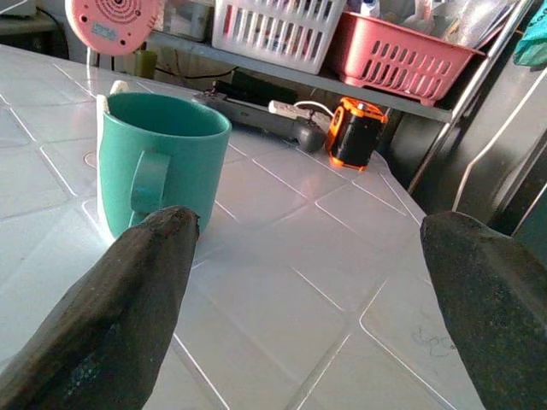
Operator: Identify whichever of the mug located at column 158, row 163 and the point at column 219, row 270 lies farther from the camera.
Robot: Farther: the point at column 219, row 270
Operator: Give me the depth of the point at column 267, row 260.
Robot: Looks like 27.1 cm.
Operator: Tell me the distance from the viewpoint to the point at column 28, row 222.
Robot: Looks like 23.8 cm.
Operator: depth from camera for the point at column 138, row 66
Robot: 85.5 cm from the camera.
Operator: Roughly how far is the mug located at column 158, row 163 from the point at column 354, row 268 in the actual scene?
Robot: Best guess: 18.8 cm.
